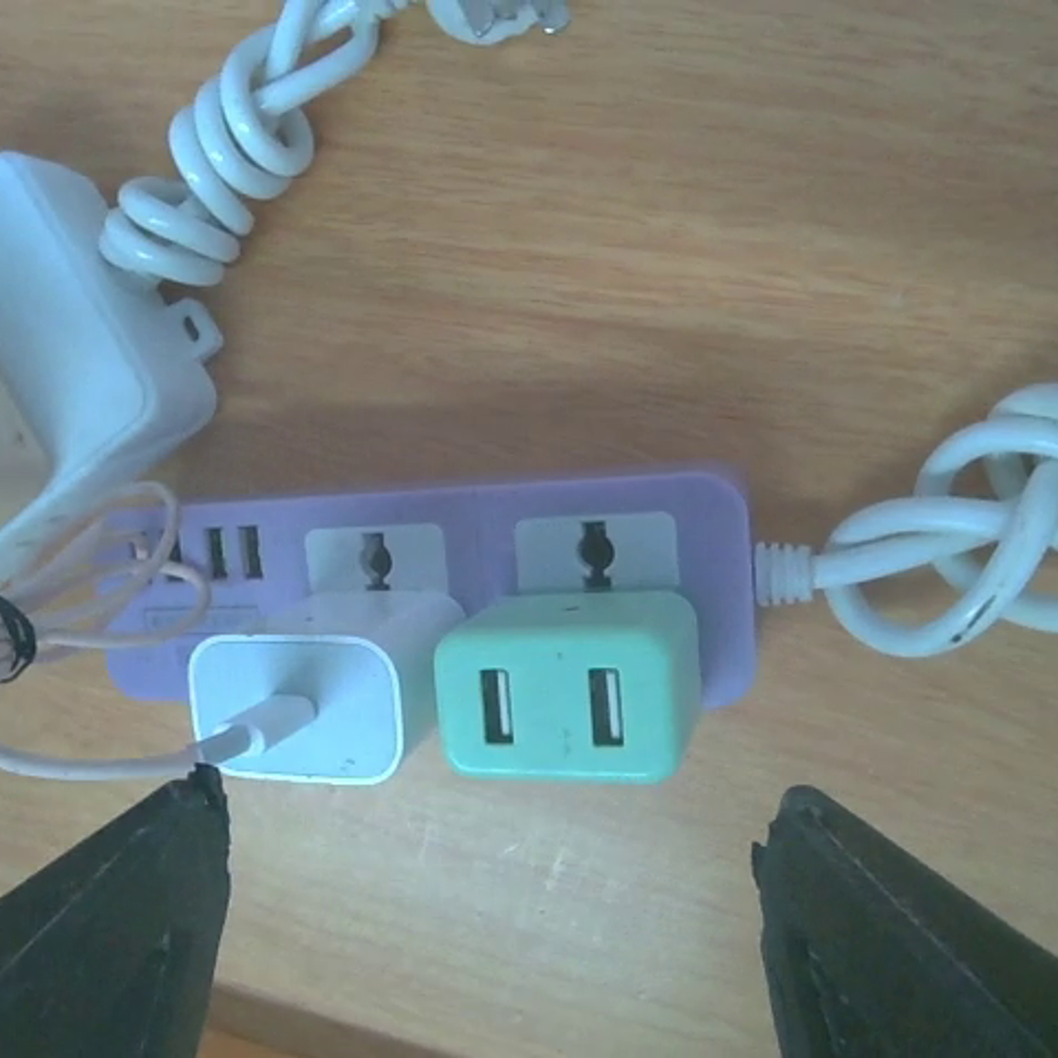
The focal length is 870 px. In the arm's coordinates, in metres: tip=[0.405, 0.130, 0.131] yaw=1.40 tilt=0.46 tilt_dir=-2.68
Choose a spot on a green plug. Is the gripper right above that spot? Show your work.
Green plug: pixel (576, 684)
Going straight down, the gripper lands at: (572, 716)
Gap right in the picture: about 0.000 m
Gap up in the picture: about 0.004 m
Picture right, in the arm's axes = (cos(yaw), sin(yaw)) = (cos(1.40), sin(1.40)) = (0.170, 0.985)
Picture up, in the arm's axes = (-sin(yaw), cos(yaw)) = (-0.985, 0.170)
Move = gap right * picture right + gap up * picture up = 0.000 * (0.170, 0.985) + 0.004 * (-0.985, 0.170) = (-0.004, 0.001) m
New position = tip + move = (0.405, 0.130) + (-0.004, 0.001) = (0.401, 0.131) m
Distance to move = sqrt((-0.004)^2 + 0.001^2) = 0.004 m
Lined up (within 0.02 m)? 0.004 < 0.02, so yes
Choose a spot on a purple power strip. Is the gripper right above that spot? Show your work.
Purple power strip: pixel (479, 516)
Going straight down, the gripper lands at: (572, 716)
Gap right in the picture: about -0.029 m
Gap up in the picture: about 0.026 m
Picture right, in the arm's axes = (cos(yaw), sin(yaw)) = (cos(1.40), sin(1.40)) = (0.170, 0.985)
Picture up, in the arm's axes = (-sin(yaw), cos(yaw)) = (-0.985, 0.170)
Move = gap right * picture right + gap up * picture up = -0.029 * (0.170, 0.985) + 0.026 * (-0.985, 0.170) = (-0.031, -0.024) m
New position = tip + move = (0.405, 0.130) + (-0.031, -0.024) = (0.374, 0.106) m
Distance to move = sqrt((-0.031)^2 + (-0.024)^2) = 0.039 m
Lined up (within 0.02 m)? 0.039 >= 0.02, so no
